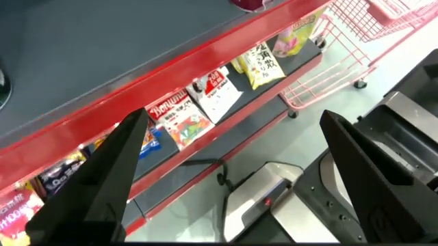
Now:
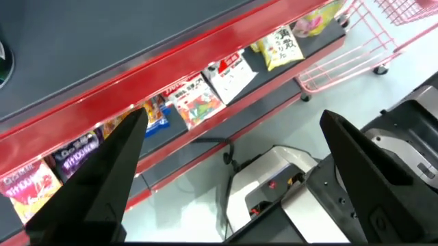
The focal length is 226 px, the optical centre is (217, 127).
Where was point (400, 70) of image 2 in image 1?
[378, 82]
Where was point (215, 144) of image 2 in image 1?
[208, 165]
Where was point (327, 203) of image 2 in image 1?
[315, 207]
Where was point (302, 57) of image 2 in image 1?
[283, 75]
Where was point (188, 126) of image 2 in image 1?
[179, 147]
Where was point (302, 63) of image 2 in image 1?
[284, 80]
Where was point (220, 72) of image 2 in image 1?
[207, 93]
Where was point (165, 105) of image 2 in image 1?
[156, 128]
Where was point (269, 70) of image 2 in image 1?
[254, 88]
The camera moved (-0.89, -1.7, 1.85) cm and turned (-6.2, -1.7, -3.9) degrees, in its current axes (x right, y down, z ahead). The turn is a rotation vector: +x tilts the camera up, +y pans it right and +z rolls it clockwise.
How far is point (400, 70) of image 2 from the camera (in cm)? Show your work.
In image 1: (378, 82)
Lens distortion: small
Without the rotation = (378, 82) rotated by (6.2, 1.7, 3.9) degrees = (396, 67)
Disparity in x = 396 − 400 = -4 px, too small to triangulate
Depth ≈ 137.8 cm
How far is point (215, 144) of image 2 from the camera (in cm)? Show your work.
In image 1: (208, 165)
Lens distortion: small
Without the rotation = (208, 165) rotated by (6.2, 1.7, 3.9) degrees = (213, 140)
Disparity in y = 140 − 144 = -4 px, too small to triangulate
Depth ≈ 103.1 cm
